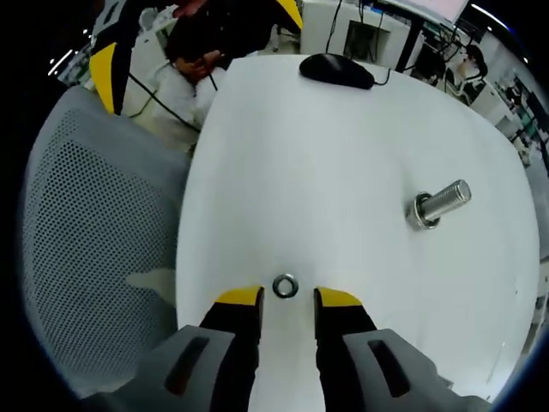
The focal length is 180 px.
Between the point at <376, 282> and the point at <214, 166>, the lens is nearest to the point at <376, 282>.
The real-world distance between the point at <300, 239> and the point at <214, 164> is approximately 4.3 inches.
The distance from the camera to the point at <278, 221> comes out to 5.8 inches.
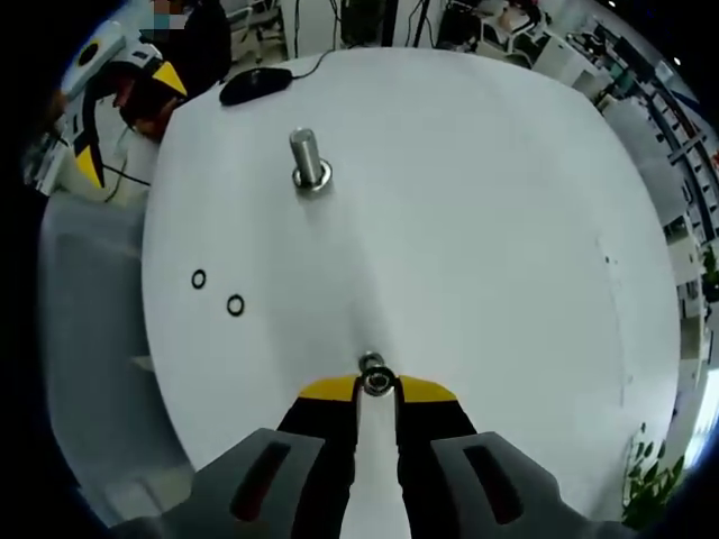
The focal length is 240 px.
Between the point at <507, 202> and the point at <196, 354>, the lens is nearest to the point at <196, 354>.
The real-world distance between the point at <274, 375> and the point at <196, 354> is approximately 3.3 inches.
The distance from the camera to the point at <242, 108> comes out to 9.4 inches.
